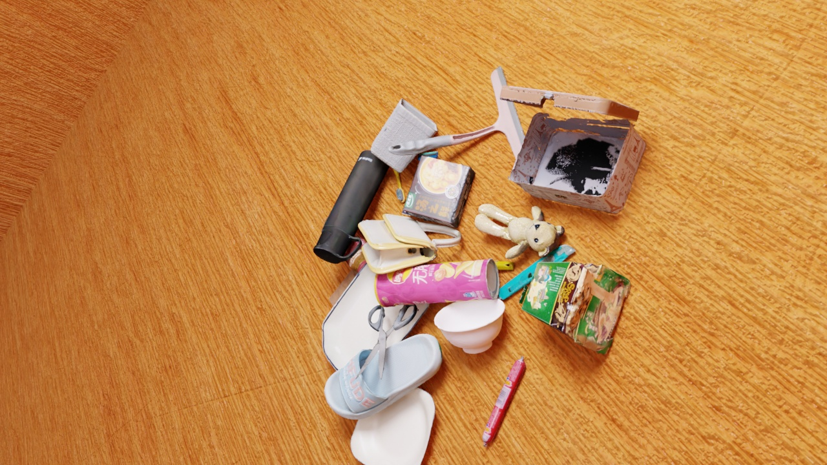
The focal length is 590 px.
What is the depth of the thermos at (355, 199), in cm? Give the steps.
Edges: (379, 158), (327, 261)
Actual size across the view ~ 23.4 cm
Size in pixels = sqrt((379 - 327)**2 + (261 - 158)**2) = 115 px
Depth = focal length * actual size / size in pixels = 590 * 23.4 / 115 = 120.1 cm
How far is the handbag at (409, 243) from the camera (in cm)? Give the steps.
Edges: (364, 256), (459, 231)
Actual size across the view ~ 18.1 cm
Size in pixels = sqrt((459 - 364)**2 + (256 - 231)**2) = 98 px
Depth = focal length * actual size / size in pixels = 590 * 18.1 / 98 = 109.0 cm
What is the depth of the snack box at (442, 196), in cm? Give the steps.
Edges: (448, 161), (429, 221)
Actual size across the view ~ 12.0 cm
Size in pixels = sqrt((448 - 429)**2 + (221 - 161)**2) = 63 px
Depth = focal length * actual size / size in pixels = 590 * 12.0 / 63 = 112.4 cm
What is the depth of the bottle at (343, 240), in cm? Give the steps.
Edges: (337, 210), (337, 263)
Actual size across the view ~ 11.0 cm
Size in pixels = 263 - 210 = 53 px
Depth = focal length * actual size / size in pixels = 590 * 11.0 / 53 = 122.5 cm
